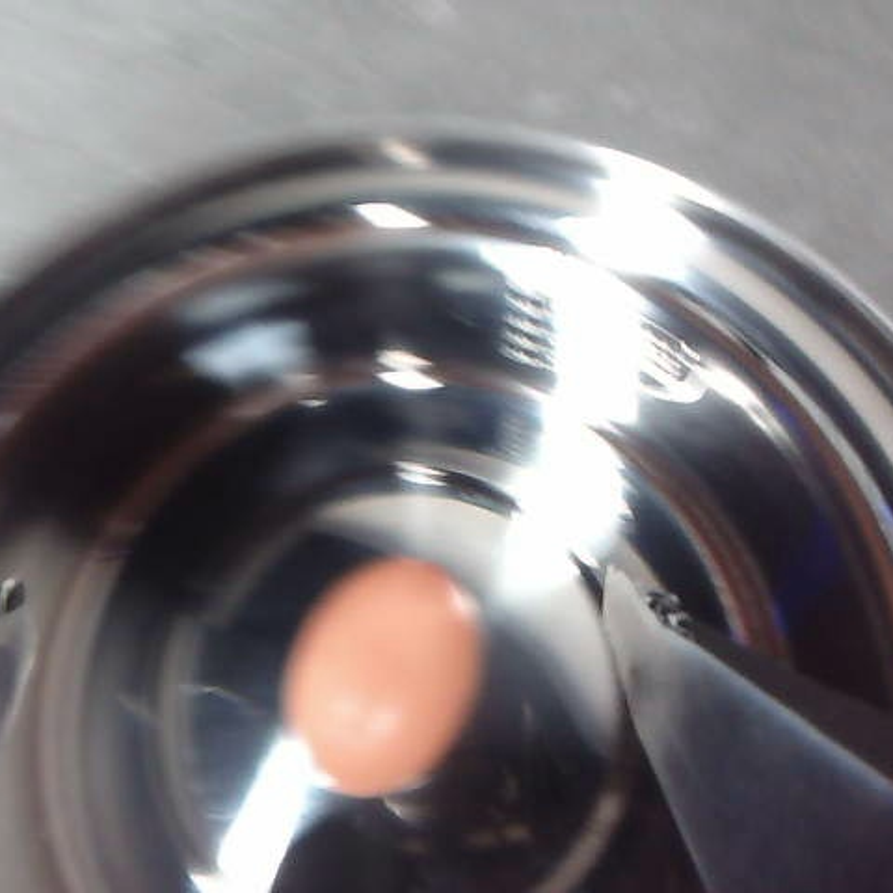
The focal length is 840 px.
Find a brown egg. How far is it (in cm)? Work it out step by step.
Pixel: (384, 661)
Opposite edges: (313, 757), (458, 588)
Apparent span = sqrt((458 - 313)**2 + (757 - 588)**2) = 223 px
Actual span ~ 5.3 cm
Distance from the camera = focal length * actual span / apparent span = 840 * 5.3 / 223 = 20.0 cm
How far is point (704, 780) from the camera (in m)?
0.11
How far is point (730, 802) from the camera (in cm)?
10.2
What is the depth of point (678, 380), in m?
0.20
